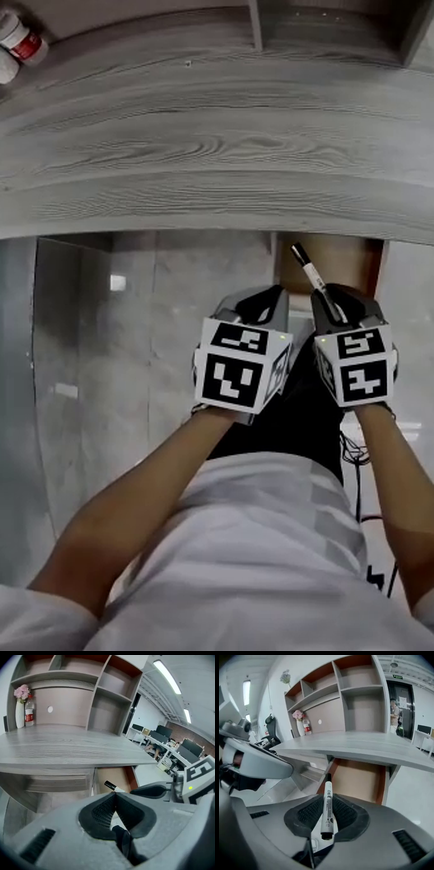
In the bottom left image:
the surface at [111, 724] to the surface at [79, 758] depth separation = 34.6 cm
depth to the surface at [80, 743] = 21.8 cm
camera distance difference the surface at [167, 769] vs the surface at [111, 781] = 143.0 cm
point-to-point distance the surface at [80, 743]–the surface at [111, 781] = 20.9 cm
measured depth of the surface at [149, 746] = 229.6 cm
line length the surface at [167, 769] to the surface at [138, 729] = 219.2 cm
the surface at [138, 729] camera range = 263.5 cm
